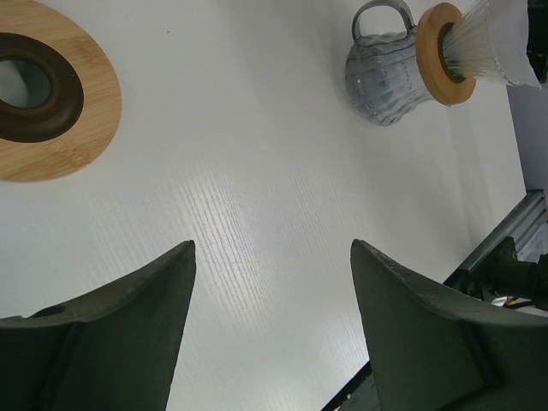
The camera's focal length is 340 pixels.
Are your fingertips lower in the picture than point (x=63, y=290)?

No

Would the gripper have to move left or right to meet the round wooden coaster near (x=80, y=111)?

Left

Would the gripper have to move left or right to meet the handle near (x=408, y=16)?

Right

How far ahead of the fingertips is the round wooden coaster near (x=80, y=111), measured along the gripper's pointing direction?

11.8 cm

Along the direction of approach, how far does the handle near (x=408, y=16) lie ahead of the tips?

27.9 cm

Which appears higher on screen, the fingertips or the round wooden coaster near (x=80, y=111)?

The round wooden coaster near (x=80, y=111)

